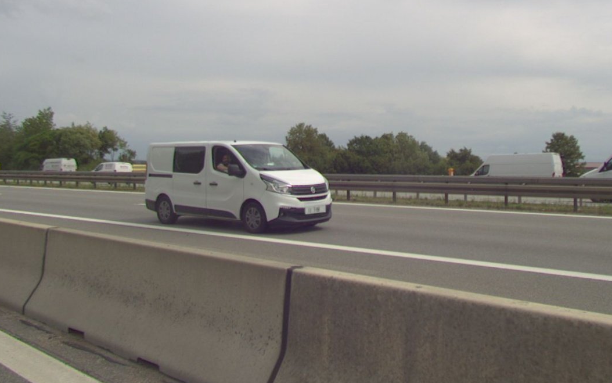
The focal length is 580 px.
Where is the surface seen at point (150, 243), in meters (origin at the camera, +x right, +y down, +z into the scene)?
(-2.93, 0.94, 11.24)

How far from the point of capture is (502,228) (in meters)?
12.6

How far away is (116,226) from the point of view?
14.1 meters

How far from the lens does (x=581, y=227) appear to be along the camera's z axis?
489 inches

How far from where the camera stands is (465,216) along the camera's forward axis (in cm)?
1519

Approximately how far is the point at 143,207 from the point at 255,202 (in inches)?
126

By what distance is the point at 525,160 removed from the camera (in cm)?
3701

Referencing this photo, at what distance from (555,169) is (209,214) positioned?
29029 mm

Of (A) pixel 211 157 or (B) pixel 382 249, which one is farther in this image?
(A) pixel 211 157

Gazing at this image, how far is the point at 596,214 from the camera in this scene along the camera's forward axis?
15135 millimetres

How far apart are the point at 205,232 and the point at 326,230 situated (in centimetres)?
258

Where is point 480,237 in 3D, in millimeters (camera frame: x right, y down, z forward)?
(3388, 870, 11121)

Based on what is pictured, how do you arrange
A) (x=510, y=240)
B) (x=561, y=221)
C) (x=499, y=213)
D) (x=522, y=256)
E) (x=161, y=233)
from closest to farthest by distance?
(x=522, y=256) < (x=510, y=240) < (x=161, y=233) < (x=561, y=221) < (x=499, y=213)

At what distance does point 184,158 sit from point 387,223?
4.93 metres

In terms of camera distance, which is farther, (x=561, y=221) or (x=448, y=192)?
(x=448, y=192)

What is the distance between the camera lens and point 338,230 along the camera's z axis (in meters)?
12.5

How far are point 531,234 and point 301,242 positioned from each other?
15.2 ft

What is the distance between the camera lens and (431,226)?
41.6 feet

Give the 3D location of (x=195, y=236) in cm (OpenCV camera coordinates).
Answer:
(-223, 87, 1193)

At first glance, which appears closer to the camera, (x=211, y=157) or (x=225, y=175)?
(x=225, y=175)

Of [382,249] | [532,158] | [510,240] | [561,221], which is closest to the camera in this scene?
[382,249]

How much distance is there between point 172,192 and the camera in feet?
45.0

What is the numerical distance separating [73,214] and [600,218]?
1472 centimetres
